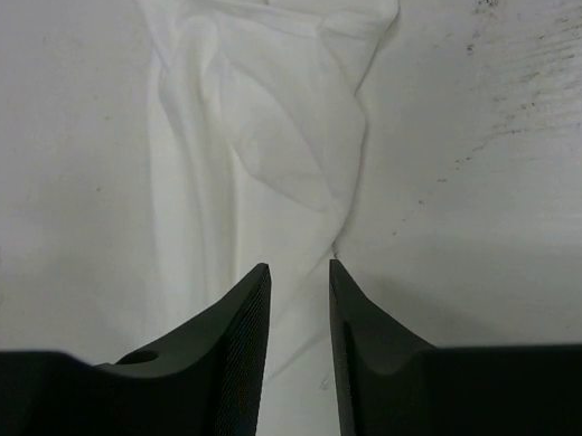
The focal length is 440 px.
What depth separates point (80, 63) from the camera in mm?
317

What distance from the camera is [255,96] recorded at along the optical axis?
21.6 centimetres

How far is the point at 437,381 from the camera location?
0.033 meters

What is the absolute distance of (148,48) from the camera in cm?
26.9

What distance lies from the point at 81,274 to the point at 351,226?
230 millimetres

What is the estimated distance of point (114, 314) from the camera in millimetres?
304

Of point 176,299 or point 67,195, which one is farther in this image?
point 67,195

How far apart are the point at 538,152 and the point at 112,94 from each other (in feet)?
0.847

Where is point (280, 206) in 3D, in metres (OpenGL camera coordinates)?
(-0.005, 0.006, -0.213)

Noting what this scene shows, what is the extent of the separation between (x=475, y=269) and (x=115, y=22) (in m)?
0.267

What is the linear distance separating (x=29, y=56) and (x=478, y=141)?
36.3cm

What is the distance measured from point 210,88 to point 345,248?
0.113 metres

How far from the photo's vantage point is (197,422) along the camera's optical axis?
6.3 cm

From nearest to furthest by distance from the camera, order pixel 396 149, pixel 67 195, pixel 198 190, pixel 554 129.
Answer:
pixel 554 129 < pixel 396 149 < pixel 198 190 < pixel 67 195

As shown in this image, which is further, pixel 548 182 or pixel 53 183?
pixel 53 183

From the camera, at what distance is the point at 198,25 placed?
235mm

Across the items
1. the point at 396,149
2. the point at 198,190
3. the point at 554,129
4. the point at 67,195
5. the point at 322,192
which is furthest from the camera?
the point at 67,195

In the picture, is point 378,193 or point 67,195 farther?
point 67,195

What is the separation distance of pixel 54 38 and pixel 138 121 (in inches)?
5.03

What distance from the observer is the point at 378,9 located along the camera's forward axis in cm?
17.7

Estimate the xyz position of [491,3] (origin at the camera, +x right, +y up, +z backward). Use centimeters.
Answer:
(7.1, 7.6, -15.1)

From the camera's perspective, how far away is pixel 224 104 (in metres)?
0.228

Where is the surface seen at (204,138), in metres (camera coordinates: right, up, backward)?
(-0.047, 0.043, -0.240)
